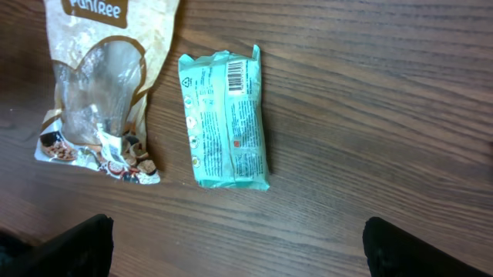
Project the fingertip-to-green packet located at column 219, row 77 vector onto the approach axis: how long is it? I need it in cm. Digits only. 14.3
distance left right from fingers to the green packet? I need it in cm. left 2.1
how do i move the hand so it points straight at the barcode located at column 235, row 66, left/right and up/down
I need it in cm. left 0.8; up 3.8
